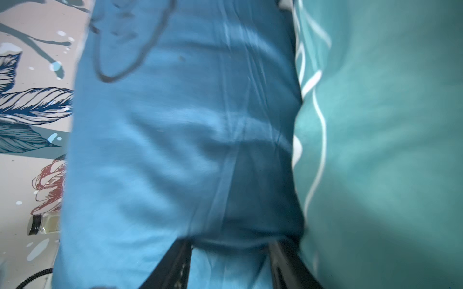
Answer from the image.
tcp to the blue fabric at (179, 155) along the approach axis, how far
0.022 m.
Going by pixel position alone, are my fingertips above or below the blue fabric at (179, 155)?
Below.
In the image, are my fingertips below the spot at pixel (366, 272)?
No.
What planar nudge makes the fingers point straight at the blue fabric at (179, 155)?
Left: 0.031 m, up: 0.038 m.
